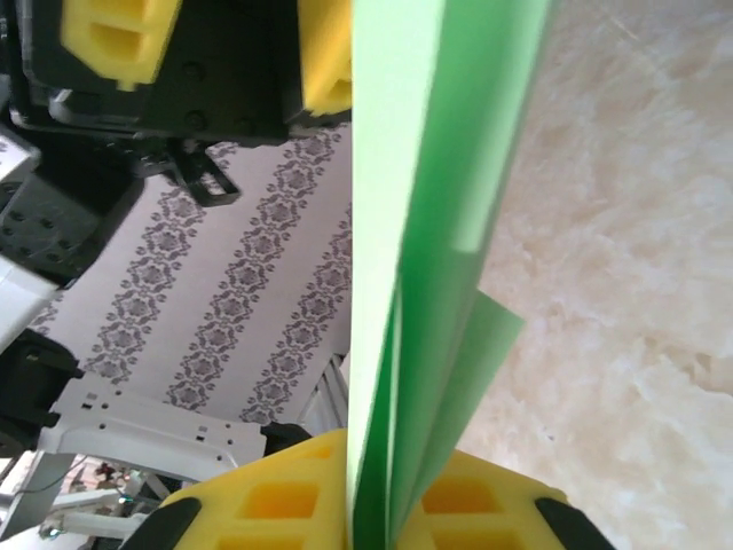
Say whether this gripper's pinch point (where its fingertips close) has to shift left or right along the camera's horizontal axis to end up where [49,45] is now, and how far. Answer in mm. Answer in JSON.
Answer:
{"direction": "left", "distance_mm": 67}

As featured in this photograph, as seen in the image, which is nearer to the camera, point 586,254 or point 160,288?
point 586,254

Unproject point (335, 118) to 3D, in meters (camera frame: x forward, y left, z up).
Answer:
(0.151, 0.011, 0.054)

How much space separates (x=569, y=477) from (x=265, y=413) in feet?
1.989

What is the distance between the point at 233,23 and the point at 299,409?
2.507 ft

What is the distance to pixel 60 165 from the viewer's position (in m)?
0.214

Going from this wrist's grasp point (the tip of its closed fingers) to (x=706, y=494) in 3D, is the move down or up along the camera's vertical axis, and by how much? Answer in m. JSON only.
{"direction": "down", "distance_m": 0.082}

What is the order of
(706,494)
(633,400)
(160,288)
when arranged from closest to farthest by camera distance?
(706,494)
(633,400)
(160,288)

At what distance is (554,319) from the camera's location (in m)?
0.393

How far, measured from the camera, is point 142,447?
0.410m

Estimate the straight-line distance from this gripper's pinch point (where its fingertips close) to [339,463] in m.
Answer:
0.021

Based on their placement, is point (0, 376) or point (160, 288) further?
point (160, 288)

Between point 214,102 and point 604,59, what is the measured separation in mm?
494

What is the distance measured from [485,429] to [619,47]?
41.7cm

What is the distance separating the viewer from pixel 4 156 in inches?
7.99

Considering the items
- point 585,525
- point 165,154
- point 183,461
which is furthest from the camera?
point 183,461

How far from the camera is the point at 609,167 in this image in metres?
0.409

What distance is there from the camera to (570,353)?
362mm

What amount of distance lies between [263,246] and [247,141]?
1.932 feet

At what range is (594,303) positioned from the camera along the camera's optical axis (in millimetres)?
362

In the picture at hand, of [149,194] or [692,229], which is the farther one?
[149,194]

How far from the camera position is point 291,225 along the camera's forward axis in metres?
0.729

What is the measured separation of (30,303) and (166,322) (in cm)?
47.2

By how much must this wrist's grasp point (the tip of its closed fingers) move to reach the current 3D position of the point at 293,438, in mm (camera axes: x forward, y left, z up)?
(395, 80, -137)

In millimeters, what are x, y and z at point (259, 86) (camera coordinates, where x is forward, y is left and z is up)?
(149, 36, 64)

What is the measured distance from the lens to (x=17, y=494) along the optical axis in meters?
0.525

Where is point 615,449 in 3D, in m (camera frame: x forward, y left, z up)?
(0.297, -0.166, -0.113)
